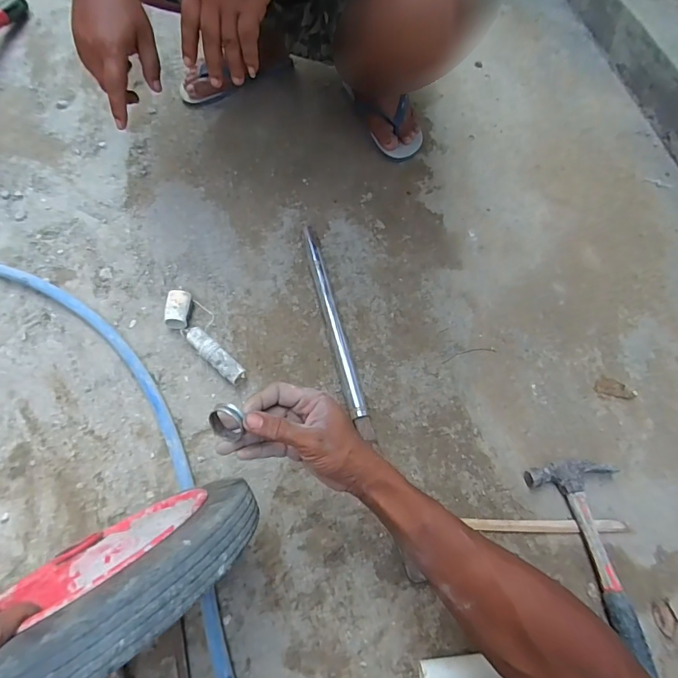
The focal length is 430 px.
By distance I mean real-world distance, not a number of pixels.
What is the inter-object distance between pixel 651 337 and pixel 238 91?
87.1 centimetres

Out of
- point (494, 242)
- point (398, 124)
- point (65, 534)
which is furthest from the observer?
point (398, 124)

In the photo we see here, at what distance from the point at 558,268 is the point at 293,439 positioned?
558mm

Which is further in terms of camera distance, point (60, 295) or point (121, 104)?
point (60, 295)

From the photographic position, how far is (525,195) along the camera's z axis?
0.786m

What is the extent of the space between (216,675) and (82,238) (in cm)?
65.1

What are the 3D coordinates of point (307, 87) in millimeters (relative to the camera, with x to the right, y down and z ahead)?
(-65, -523, 899)

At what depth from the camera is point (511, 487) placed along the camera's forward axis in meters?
0.561

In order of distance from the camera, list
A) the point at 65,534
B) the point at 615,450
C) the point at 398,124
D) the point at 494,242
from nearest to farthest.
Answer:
1. the point at 65,534
2. the point at 615,450
3. the point at 494,242
4. the point at 398,124

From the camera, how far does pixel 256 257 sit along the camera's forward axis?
0.711 meters

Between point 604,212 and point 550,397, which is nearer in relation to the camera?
point 550,397

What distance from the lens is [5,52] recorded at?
2.963 feet

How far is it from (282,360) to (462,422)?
26.9cm

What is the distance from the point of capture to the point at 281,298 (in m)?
0.681

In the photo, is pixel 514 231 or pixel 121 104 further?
pixel 514 231

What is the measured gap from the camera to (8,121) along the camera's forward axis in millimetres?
826

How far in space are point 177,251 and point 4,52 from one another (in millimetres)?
653

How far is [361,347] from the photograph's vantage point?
64.6 centimetres

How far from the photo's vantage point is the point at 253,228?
73.6 cm

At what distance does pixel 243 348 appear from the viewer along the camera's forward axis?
2.101 feet

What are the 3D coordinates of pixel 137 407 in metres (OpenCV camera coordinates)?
(-0.279, 0.095, 0.599)

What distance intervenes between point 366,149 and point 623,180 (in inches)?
18.94

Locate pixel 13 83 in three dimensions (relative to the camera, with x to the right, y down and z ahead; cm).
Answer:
(-65.0, -51.0, 86.4)
